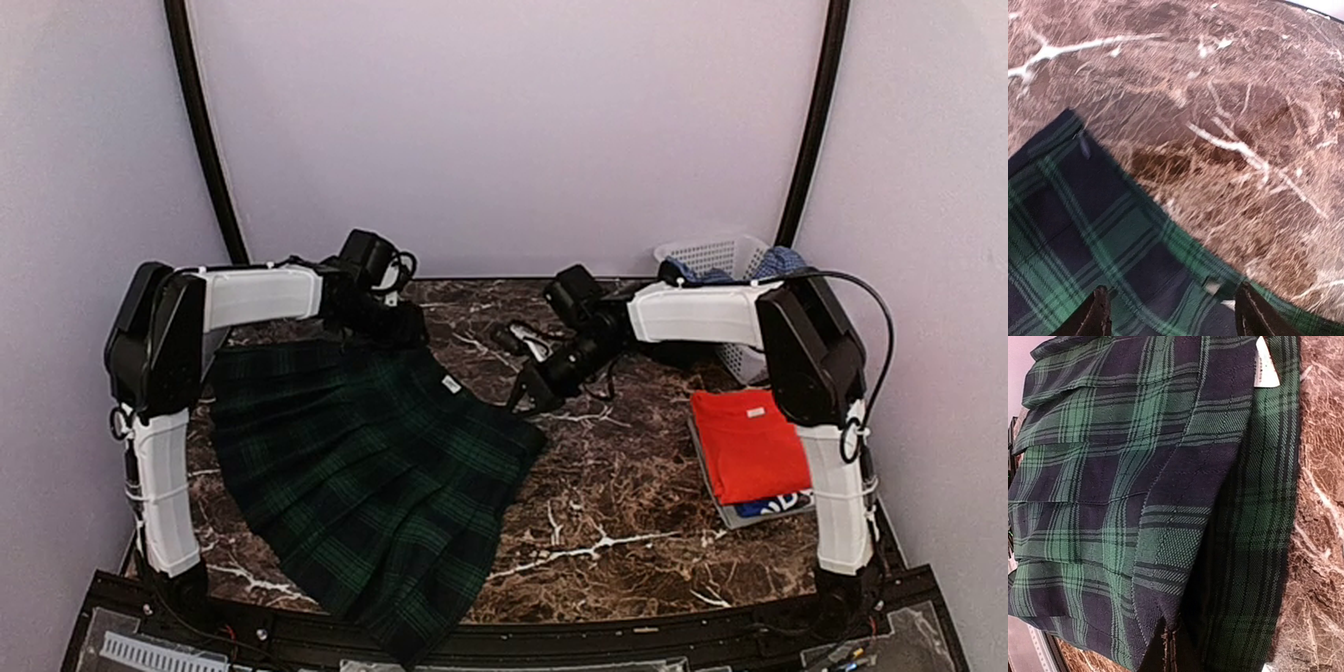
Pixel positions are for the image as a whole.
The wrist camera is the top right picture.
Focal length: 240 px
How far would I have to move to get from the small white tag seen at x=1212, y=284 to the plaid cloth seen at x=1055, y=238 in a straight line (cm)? 11.4 cm
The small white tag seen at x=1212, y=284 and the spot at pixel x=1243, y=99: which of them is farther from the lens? the spot at pixel x=1243, y=99
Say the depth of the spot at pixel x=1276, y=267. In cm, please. 18.2 cm
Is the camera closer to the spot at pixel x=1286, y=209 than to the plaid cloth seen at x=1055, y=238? no
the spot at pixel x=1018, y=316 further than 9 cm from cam yes
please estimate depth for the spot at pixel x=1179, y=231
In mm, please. 163 mm
